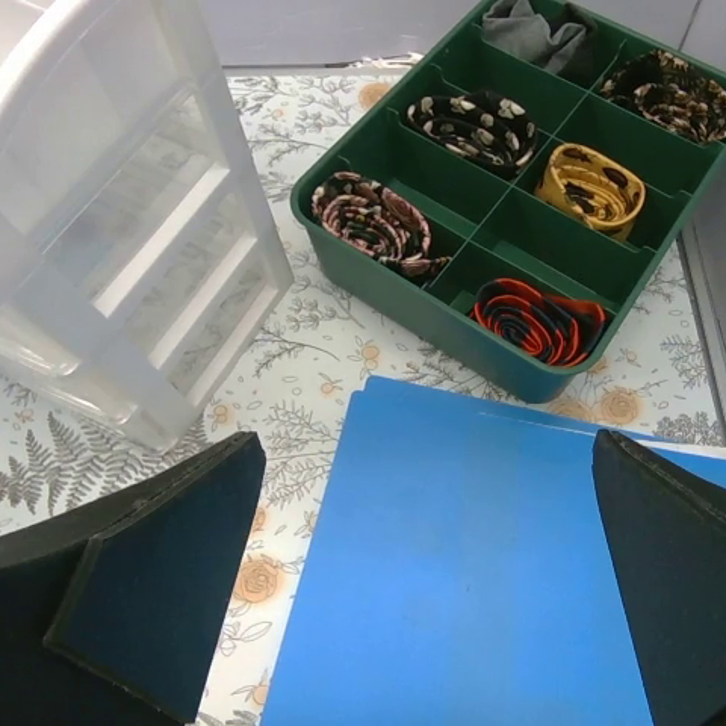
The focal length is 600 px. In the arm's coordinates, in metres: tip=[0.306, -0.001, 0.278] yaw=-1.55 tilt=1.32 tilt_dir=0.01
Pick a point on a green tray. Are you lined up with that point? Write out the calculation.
Green tray: at (403, 310)
Where the gripper would land, going straight down: (424, 573)
Offset right in the picture ≈ -0.016 m
Offset up in the picture ≈ 0.178 m
Picture right, in the arm's axes = (cos(yaw), sin(yaw)) = (cos(-1.55), sin(-1.55)) = (0.021, -1.000)
Picture up, in the arm's axes = (-sin(yaw), cos(yaw)) = (1.000, 0.021)
Move = offset right × picture right + offset up × picture up = -0.016 × (0.021, -1.000) + 0.178 × (1.000, 0.021) = (0.178, 0.020) m
Goal = tip + move = (0.306, -0.001) + (0.178, 0.020) = (0.484, 0.019) m
Length of the move = √(0.178² + 0.020²) = 0.179 m
Lined up (within 0.02 m)? 0.179 ≥ 0.02, so no
